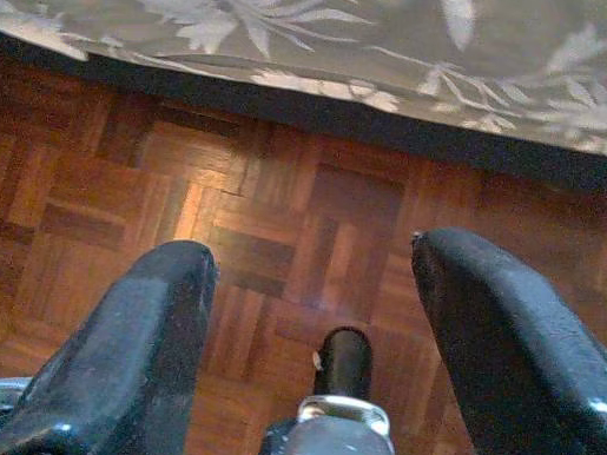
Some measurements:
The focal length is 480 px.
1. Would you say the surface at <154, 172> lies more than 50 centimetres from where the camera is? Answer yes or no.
yes
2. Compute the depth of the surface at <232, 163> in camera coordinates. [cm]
70.5 centimetres
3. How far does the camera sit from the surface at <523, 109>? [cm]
48.9 centimetres
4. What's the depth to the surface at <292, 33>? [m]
0.441 metres
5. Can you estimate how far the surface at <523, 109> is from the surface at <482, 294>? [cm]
48.2 centimetres
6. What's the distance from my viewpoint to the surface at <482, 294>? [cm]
7.3 centimetres
